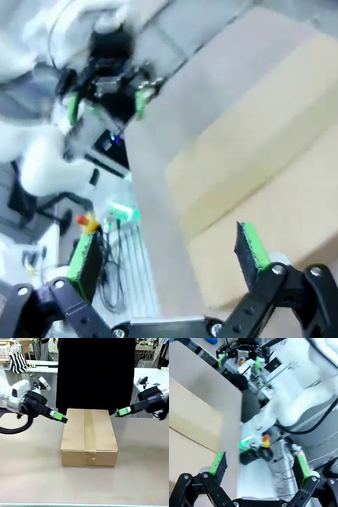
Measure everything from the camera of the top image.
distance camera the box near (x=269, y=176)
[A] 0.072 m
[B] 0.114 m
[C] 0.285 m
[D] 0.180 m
C

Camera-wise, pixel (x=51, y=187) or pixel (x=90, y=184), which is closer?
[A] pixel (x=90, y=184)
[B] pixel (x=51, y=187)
B

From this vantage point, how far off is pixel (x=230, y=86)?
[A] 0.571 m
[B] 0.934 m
A

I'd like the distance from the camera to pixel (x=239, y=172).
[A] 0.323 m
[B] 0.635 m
A

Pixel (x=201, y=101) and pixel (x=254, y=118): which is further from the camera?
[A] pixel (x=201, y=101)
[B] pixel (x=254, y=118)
A

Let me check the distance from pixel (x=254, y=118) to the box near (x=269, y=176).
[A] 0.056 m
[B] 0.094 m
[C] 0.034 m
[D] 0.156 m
B

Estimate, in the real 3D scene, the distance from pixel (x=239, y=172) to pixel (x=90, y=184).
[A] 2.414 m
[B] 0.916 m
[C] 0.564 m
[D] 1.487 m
C

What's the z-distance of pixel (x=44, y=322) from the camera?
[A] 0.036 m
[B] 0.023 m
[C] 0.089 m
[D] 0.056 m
C

